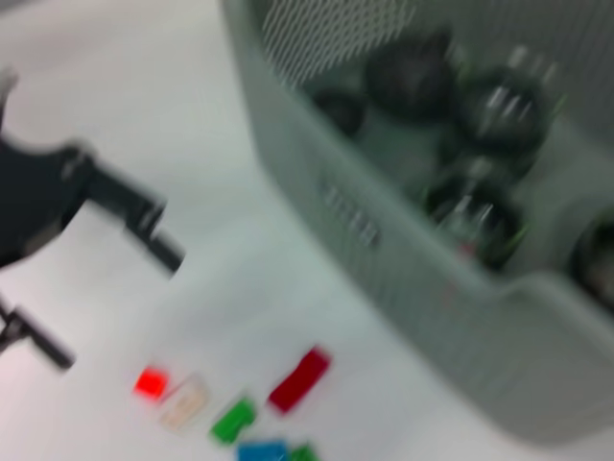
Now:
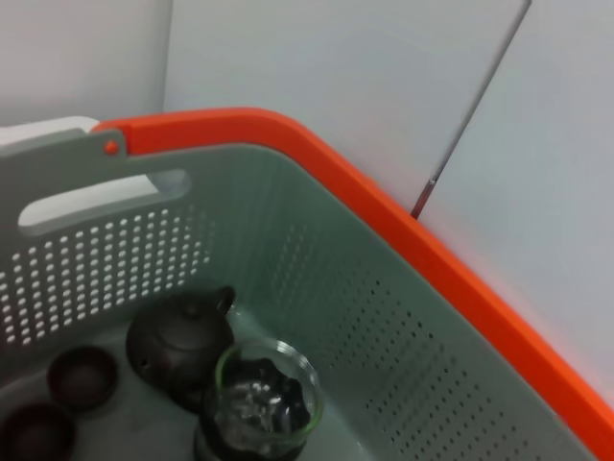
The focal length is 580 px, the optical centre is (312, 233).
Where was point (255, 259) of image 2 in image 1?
out of view
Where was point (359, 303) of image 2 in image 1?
out of view
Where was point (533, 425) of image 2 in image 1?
out of view
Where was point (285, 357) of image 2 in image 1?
[516, 64]
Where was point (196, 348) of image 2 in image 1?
[429, 72]
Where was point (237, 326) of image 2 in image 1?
[456, 63]
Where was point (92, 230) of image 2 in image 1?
out of view
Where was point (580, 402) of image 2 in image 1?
out of view
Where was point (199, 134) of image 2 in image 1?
out of view
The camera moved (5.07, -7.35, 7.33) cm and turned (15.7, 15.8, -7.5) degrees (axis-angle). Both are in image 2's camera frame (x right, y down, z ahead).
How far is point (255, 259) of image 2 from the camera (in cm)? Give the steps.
Match in image 1: out of view, so can't triangulate
Depth ≈ 47.8 cm
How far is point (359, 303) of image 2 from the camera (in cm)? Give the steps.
Match in image 1: out of view, so can't triangulate
Depth ≈ 40.8 cm
